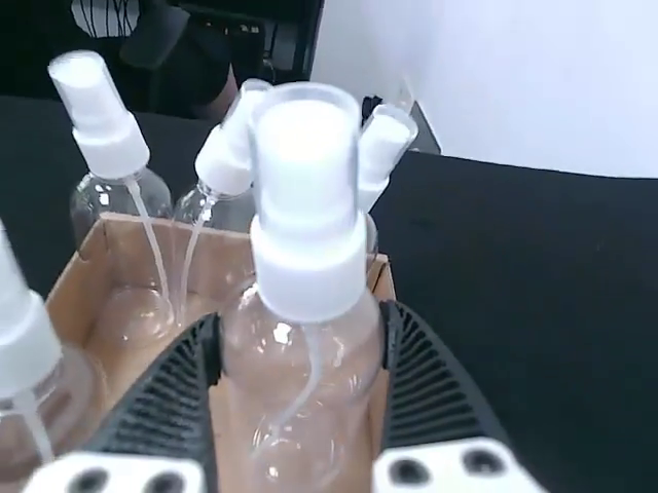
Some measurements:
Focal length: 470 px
camera-to-spot at <206, 333> distance	12 cm
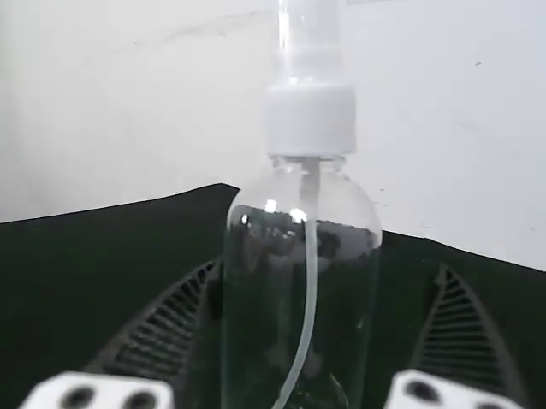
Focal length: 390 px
camera-to-spot at <115, 126> distance	70 cm
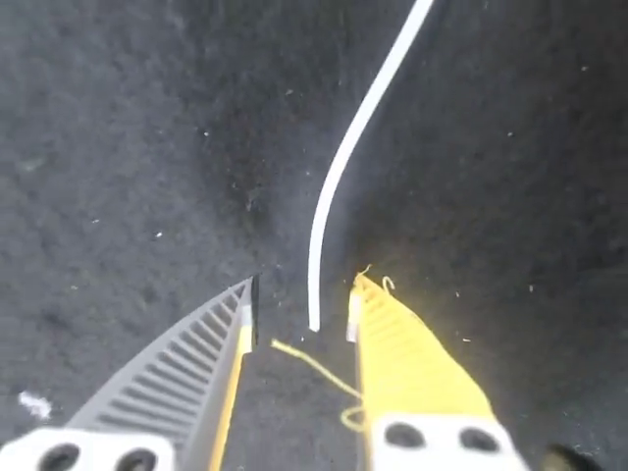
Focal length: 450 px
camera-to-thin white dip tube at <338, 177> distance	13 cm
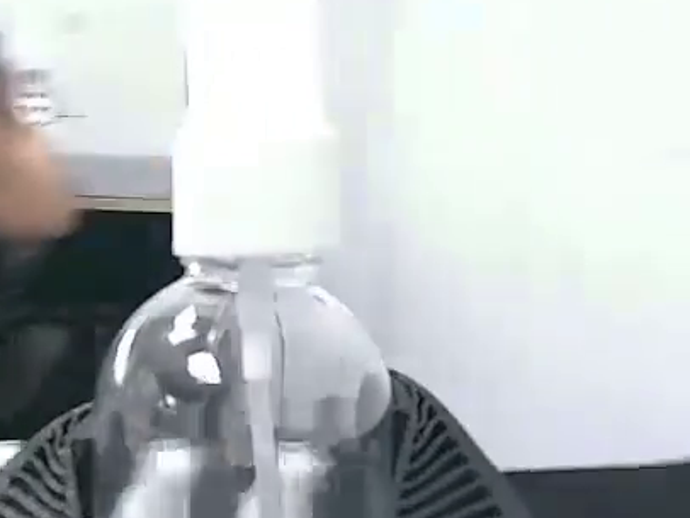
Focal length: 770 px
camera-to-plain white wall at <592, 121> distance	87 cm
